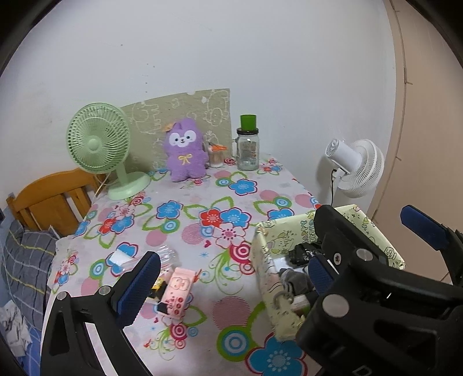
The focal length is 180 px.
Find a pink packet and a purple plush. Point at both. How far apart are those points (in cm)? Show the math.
Pink packet: at (178, 292), depth ≈ 25.3 cm
Purple plush: at (185, 150), depth ≈ 54.7 cm
Gap across the image ≈ 32.0 cm
Depth gap = 54.7 − 25.3 = 29.4 cm
Distance = √(gap across the image² + depth gap²) = √(32.0² + 29.4²) = 43.5 cm
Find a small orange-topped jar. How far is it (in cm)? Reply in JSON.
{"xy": [216, 156], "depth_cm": 62.3}
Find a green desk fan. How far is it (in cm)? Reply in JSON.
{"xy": [97, 145], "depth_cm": 35.7}
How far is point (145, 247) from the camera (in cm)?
34.5
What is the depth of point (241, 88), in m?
0.573
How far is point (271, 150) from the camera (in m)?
0.746
